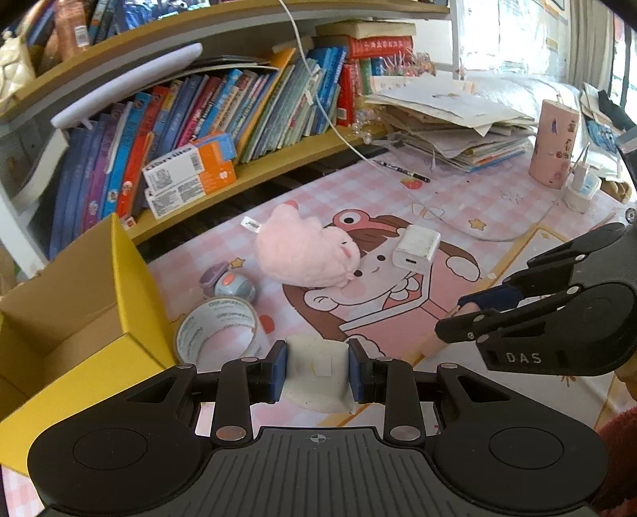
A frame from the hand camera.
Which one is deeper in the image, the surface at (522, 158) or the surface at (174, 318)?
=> the surface at (522, 158)
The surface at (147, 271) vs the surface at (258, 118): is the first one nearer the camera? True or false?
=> true
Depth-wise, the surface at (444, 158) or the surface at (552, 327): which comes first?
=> the surface at (552, 327)
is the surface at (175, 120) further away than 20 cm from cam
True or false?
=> true
